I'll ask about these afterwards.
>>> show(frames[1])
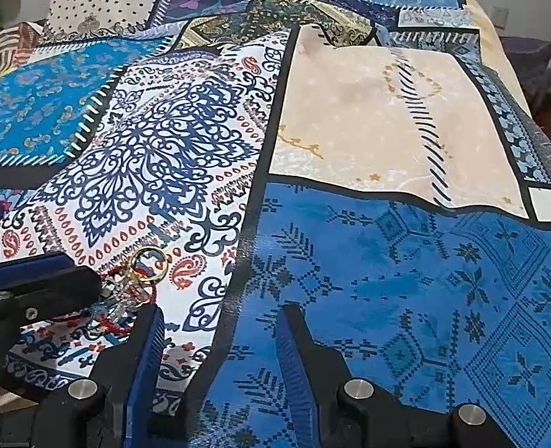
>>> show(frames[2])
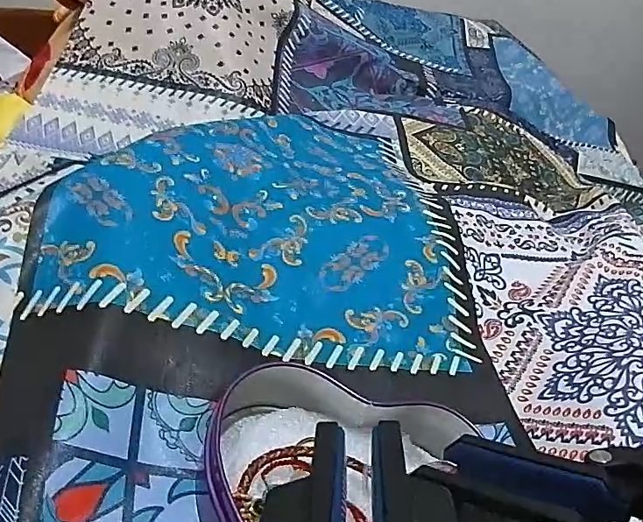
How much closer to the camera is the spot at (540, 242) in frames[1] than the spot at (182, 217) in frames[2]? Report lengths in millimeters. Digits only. 64
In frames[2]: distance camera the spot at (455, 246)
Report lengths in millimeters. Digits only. 307
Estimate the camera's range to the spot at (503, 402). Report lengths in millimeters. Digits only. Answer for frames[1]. 127
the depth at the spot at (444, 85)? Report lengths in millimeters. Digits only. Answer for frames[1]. 291
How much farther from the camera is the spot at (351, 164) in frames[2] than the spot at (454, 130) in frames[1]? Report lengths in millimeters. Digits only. 139
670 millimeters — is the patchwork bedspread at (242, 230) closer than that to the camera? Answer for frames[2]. Yes.
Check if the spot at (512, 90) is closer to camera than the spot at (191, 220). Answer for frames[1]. No.
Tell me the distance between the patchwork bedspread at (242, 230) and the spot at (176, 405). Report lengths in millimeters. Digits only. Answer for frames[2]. 107
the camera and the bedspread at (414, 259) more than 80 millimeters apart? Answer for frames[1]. Yes.
